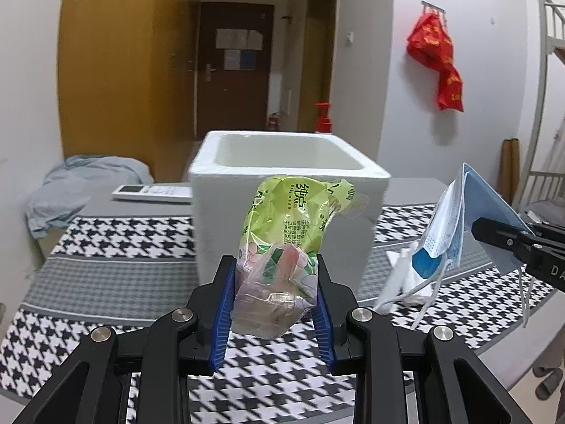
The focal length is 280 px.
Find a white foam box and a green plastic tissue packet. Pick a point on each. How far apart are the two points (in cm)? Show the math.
White foam box: pixel (242, 151), depth: about 37.0 cm
Green plastic tissue packet: pixel (289, 214), depth: about 11.5 cm
Difference in the image plane: about 7.9 cm
Depth difference = 37.0 - 11.5 = 25.5 cm
Total distance = sqrt(difference in the image plane^2 + depth difference^2) = sqrt(7.9^2 + 25.5^2) = 26.7 cm
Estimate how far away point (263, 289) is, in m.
0.094
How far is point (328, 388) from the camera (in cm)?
19.9
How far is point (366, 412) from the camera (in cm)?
4.3
